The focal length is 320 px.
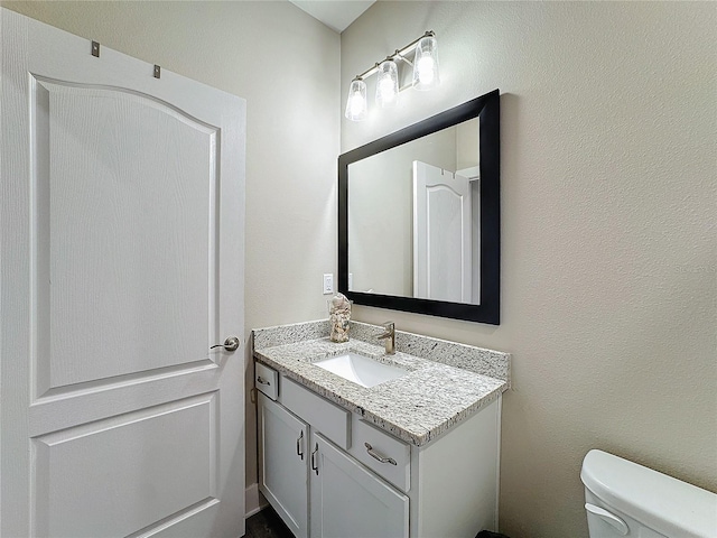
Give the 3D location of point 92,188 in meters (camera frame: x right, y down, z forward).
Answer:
(-0.91, -0.27, 1.08)

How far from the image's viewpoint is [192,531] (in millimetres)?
1315

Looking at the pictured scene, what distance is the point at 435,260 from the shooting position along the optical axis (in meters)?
1.47

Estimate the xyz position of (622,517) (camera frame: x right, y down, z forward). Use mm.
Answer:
(664, 625, 793)

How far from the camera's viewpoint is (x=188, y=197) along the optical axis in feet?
4.21

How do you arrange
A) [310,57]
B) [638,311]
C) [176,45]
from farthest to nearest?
[310,57]
[176,45]
[638,311]

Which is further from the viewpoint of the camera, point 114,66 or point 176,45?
point 176,45

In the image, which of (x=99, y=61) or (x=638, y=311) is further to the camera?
(x=99, y=61)

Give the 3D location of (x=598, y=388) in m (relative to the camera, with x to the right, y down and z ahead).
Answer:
(0.76, 0.38, 0.99)

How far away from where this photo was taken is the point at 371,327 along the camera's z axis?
172 centimetres

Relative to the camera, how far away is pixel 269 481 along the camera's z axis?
1544 millimetres

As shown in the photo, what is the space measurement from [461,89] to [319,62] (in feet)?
3.12

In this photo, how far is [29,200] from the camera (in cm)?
98

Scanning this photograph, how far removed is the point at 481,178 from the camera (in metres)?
1.26

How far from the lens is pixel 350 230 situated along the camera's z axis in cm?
188

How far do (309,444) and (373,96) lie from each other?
1.75 meters

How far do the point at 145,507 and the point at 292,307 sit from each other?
0.99 m

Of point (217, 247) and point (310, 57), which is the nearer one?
point (217, 247)

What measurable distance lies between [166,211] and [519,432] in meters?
1.59

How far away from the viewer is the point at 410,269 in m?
1.58

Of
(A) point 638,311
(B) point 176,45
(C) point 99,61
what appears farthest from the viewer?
(B) point 176,45

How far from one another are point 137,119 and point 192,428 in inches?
48.4

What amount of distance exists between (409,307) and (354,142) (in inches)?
40.2
